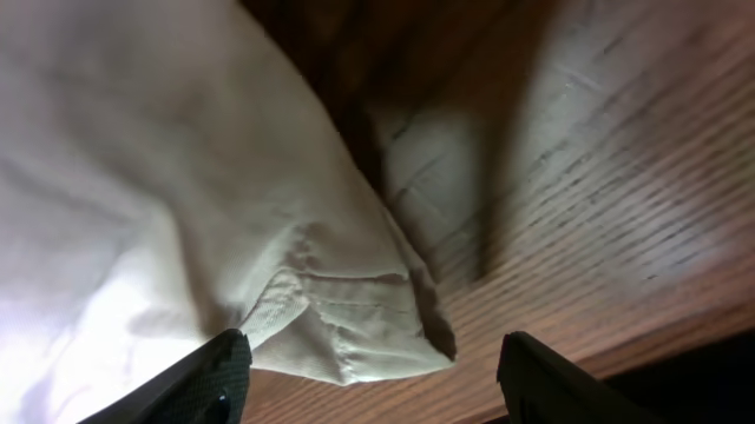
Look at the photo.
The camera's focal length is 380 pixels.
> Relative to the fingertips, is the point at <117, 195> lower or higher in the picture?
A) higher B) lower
A)
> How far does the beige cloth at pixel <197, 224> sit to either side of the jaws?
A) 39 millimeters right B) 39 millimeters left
B)
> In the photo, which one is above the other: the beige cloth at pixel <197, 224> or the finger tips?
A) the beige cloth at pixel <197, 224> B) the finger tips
A)
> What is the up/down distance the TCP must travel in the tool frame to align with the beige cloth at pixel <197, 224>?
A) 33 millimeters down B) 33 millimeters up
B)
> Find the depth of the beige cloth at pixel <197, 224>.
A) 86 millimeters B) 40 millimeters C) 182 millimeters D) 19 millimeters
A)
